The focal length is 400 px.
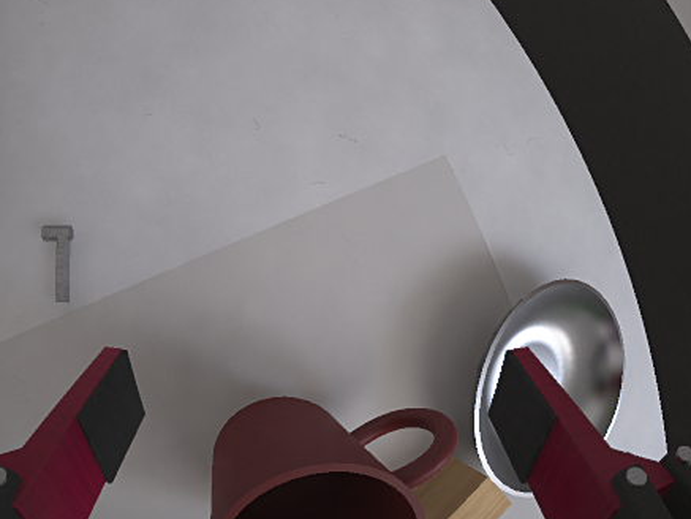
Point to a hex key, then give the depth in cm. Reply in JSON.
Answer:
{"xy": [60, 258], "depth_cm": 16.8}

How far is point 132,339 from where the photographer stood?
18.2cm

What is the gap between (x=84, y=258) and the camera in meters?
0.178

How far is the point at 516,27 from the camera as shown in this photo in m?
1.585

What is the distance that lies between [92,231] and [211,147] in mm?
79

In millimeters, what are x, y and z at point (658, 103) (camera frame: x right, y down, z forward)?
(2073, -933, 1951)

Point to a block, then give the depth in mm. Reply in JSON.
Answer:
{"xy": [457, 513], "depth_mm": 181}

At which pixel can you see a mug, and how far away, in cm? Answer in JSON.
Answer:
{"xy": [317, 511], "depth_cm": 19.0}

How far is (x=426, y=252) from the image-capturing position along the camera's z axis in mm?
234

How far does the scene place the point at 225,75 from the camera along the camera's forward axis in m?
0.210

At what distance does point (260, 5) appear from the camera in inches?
8.68

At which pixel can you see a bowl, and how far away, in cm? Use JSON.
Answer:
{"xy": [566, 350], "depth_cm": 25.5}

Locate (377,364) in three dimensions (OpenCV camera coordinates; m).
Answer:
(0.018, 0.058, 0.219)

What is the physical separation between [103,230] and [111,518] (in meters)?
0.161

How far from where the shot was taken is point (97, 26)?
18.7 cm

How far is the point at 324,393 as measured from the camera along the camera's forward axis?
209mm
